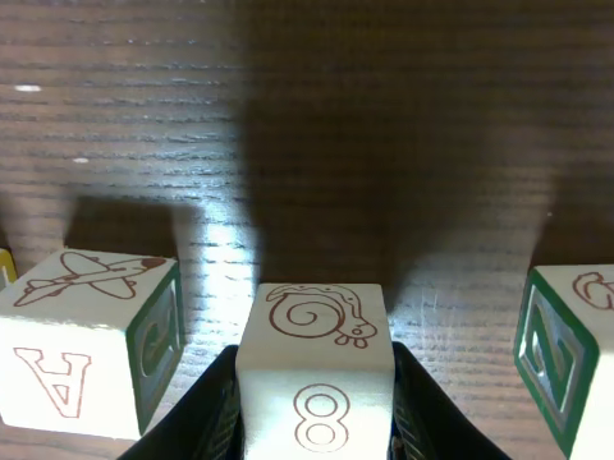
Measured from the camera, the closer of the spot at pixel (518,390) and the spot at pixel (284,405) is the spot at pixel (284,405).
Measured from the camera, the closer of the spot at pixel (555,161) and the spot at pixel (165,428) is the spot at pixel (165,428).
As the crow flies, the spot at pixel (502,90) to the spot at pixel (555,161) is 2.0 centimeters.
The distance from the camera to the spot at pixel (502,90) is 8.2 centimeters.
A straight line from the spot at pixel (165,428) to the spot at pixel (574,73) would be 9.6 centimeters long.
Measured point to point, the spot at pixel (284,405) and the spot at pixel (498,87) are 7.4 centimeters apart.
